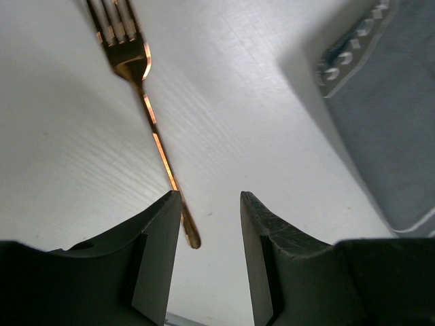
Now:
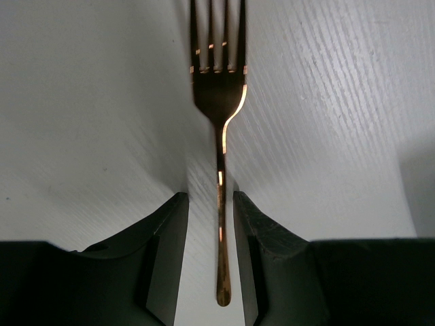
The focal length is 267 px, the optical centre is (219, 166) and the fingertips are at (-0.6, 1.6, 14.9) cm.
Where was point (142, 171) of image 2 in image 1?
[80, 130]
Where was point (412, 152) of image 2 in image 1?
[287, 57]
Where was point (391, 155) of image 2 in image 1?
[271, 60]
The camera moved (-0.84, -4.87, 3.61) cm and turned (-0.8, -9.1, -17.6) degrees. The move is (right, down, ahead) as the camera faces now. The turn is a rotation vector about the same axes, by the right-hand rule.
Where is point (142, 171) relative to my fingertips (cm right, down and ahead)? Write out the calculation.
In image 1: (80, 130)
Lens distortion: small
With the camera's turn undone = (80, 130) rotated by (0.8, 9.1, 17.6) degrees = (146, 97)
Disparity in y = 97 − 171 = -74 px
Pixels from centre = 97 − 166 = -69 px
Depth = (focal length × move down − pixels from centre × move ahead) ÷ disparity = (267 × (-4.87) − (-69) × 3.61) ÷ (-74) = (-1300.29 − (-249.09)) ÷ (-74) = -1051.2 ÷ (-74) = 14.2 cm
Right of the camera = (x − centre x) × depth ÷ focal length = (142 − 219) × 14.2 ÷ 267 = -4.1 cm
Down from the camera = (y − centre y) × depth ÷ focal length = (171 − 166) × 14.2 ÷ 267 = 0.3 cm
Offset = (right, down, depth) − fingertips = (-4.1, 0.3, 14.2) − (-0.6, 1.6, 14.9) = (-3.5, -1.3, -0.7) cm
Would closing now pinch that exact spot? maybe
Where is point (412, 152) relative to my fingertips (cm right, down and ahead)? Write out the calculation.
In image 1: (287, 57)
Lens distortion: small
With the camera's turn undone = (287, 57) rotated by (0.8, 9.1, 17.6) degrees = (368, 80)
Disparity in y = 80 − 152 = -72 px
Pixels from centre = 80 − 166 = -86 px
Depth = (focal length × move down − pixels from centre × move ahead) ÷ disparity = (267 × (-4.87) − (-86) × 3.61) ÷ (-72) = (-1300.29 − (-310.46)) ÷ (-72) = -989.83 ÷ (-72) = 13.7 cm
Right of the camera = (x − centre x) × depth ÷ focal length = (412 − 219) × 13.7 ÷ 267 = 9.9 cm
Down from the camera = (y − centre y) × depth ÷ focal length = (152 − 166) × 13.7 ÷ 267 = -0.7 cm
Offset = (right, down, depth) − fingertips = (9.9, -0.7, 13.7) − (-0.6, 1.6, 14.9) = (10.5, -2.3, -1.2) cm
Would closing now pinch that exact spot? no
